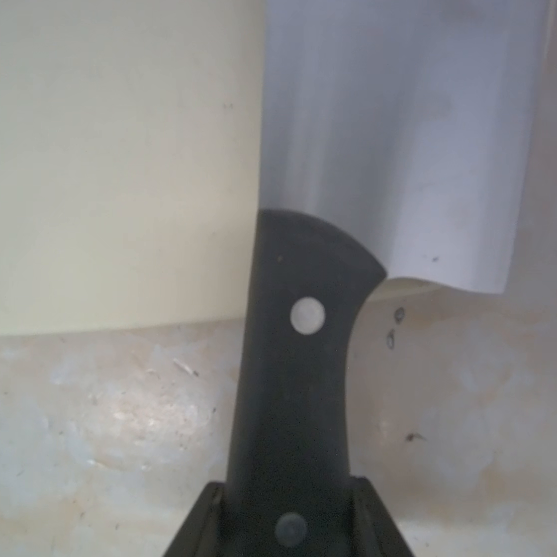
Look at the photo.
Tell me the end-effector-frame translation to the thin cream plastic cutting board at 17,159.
left by 7.1 centimetres / up by 7.7 centimetres / forward by 2.9 centimetres
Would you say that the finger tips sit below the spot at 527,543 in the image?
no
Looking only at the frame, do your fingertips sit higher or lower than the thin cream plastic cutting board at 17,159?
lower
